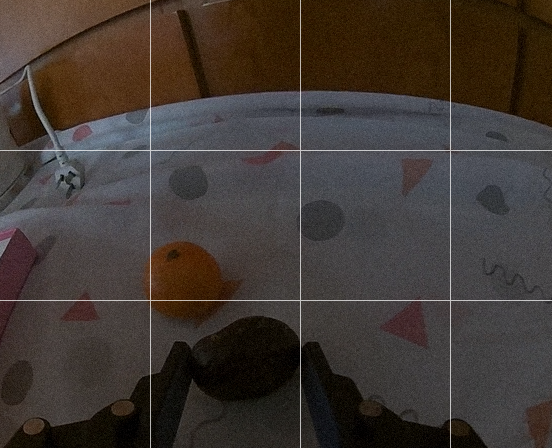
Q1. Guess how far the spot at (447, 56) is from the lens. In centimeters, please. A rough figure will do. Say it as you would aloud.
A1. twenty-seven centimetres

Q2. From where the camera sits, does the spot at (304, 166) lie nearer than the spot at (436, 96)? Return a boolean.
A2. true

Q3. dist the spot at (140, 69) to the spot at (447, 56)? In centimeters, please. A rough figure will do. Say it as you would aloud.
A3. thirty-six centimetres

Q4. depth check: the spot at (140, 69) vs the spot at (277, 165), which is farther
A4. the spot at (140, 69)

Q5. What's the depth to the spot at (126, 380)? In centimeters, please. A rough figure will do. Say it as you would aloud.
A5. twelve centimetres

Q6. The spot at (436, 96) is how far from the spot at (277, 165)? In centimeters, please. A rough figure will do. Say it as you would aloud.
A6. twenty-four centimetres

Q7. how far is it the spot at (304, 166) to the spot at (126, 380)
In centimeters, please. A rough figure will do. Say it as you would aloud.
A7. seventeen centimetres

